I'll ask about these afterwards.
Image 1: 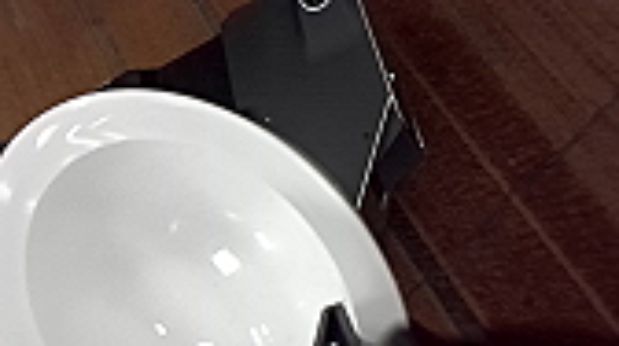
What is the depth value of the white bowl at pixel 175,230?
17.4 cm.
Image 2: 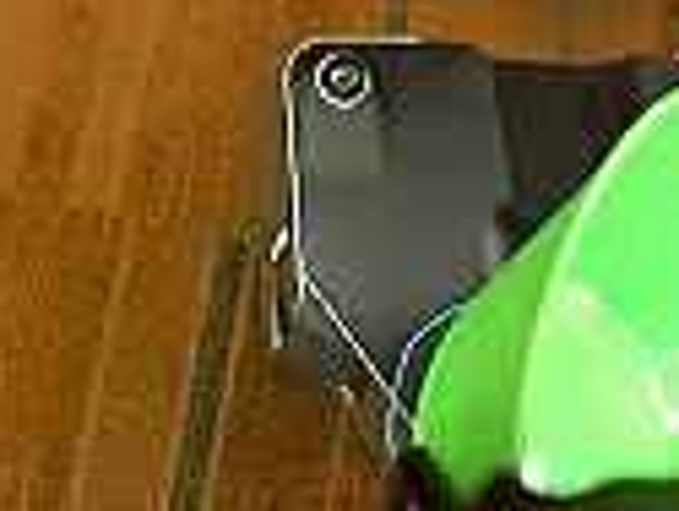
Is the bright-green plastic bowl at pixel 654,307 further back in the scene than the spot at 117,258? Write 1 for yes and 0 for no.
0
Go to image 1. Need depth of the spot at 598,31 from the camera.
62.5 cm.
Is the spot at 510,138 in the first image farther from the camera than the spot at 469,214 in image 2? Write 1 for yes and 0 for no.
1
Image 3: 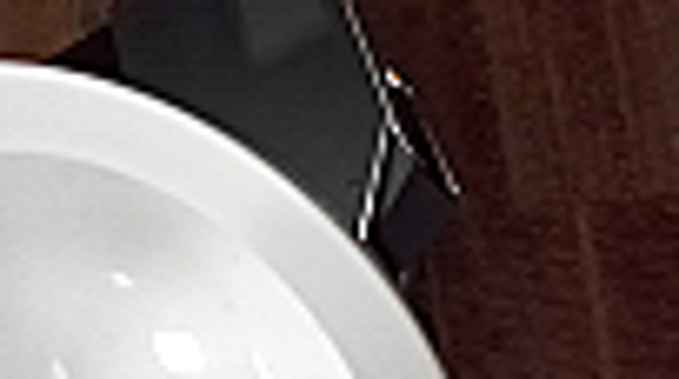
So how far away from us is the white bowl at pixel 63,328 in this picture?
17.4 cm.
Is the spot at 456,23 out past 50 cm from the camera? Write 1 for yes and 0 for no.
1
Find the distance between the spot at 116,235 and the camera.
16.4 cm.
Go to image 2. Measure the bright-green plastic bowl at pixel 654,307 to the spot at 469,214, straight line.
31.7 cm.
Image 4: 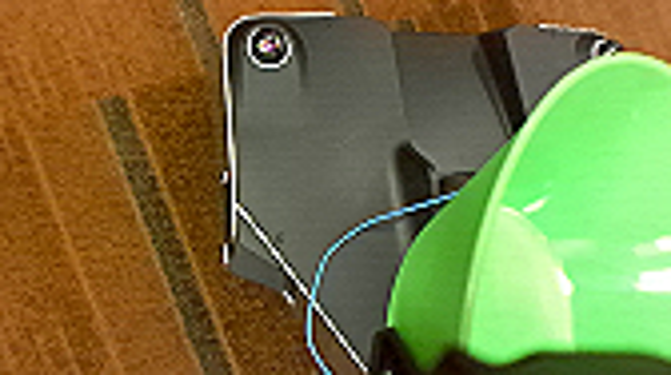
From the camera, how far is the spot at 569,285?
17.4 cm.
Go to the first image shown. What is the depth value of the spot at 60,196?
15.7 cm.
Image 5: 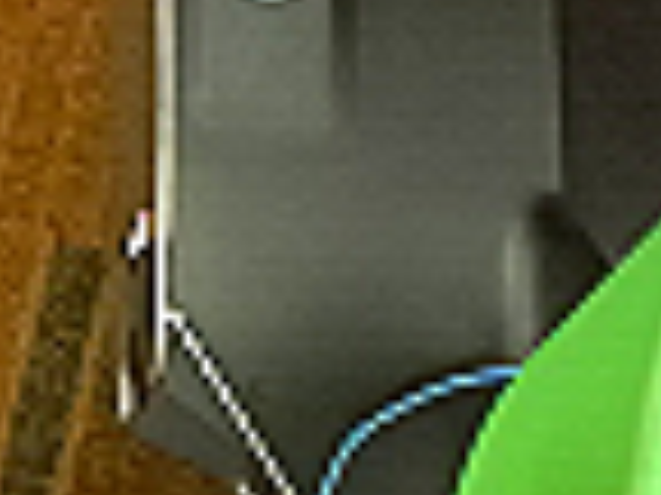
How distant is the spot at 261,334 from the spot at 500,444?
27.2 cm.
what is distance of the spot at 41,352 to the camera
71.2 cm.
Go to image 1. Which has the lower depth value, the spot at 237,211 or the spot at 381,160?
The spot at 237,211.
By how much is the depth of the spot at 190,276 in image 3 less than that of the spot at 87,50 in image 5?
55.1 cm.
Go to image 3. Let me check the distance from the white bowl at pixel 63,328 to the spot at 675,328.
70.6 cm.
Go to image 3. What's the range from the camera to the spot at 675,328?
69.6 cm.
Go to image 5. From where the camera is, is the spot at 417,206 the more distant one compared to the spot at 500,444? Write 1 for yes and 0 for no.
1
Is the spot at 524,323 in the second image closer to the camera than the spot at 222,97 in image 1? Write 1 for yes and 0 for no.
1
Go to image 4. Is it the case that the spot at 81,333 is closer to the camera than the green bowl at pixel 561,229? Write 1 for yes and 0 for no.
0
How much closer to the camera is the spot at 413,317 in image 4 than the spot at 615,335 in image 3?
57.2 cm.
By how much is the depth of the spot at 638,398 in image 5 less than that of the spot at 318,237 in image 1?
4.2 cm.
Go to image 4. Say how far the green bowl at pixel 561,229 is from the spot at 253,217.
30.2 cm.
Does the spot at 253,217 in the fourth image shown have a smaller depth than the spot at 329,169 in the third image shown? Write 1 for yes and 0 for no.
1
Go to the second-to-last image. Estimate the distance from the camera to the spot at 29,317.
62.1 cm.
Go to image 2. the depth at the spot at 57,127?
72.1 cm.
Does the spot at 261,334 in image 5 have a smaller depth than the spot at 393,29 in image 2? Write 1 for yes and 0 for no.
1
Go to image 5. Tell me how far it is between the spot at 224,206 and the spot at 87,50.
36.0 cm.
